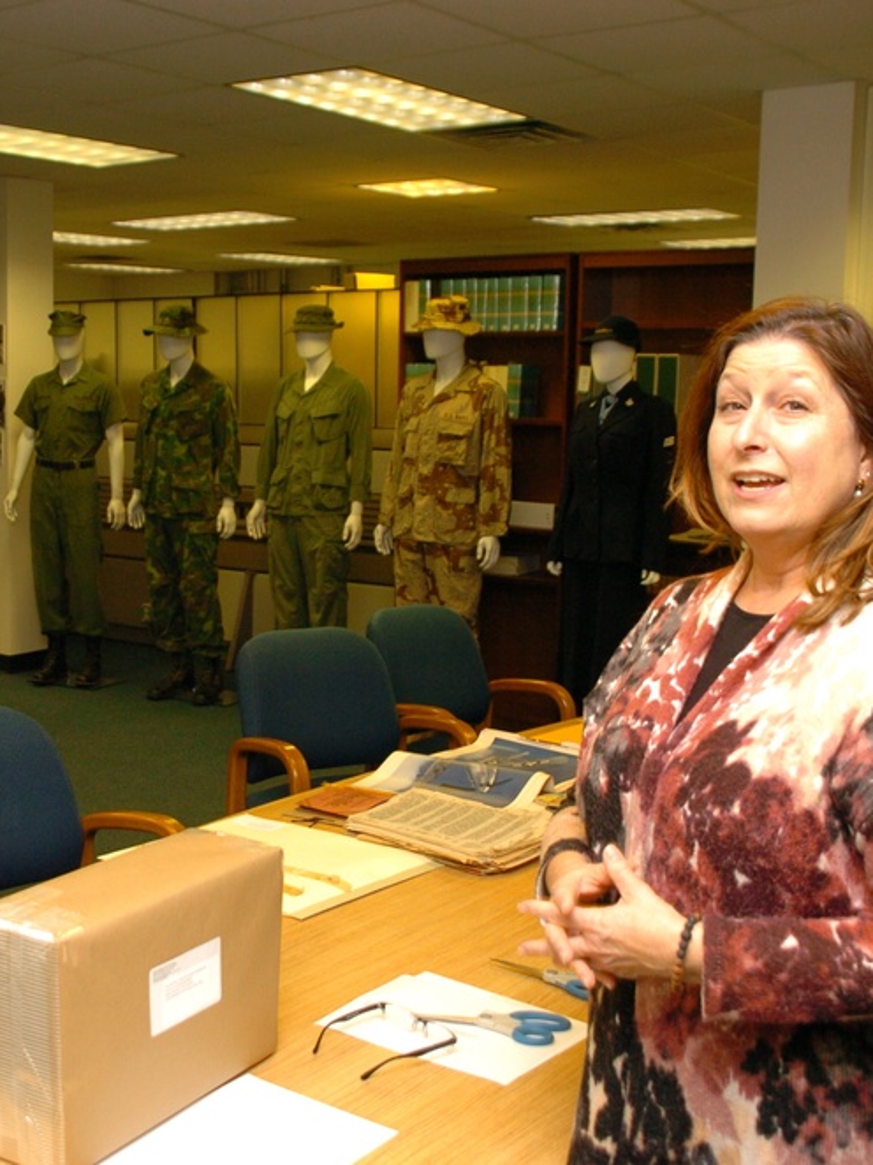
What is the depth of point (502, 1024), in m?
1.772
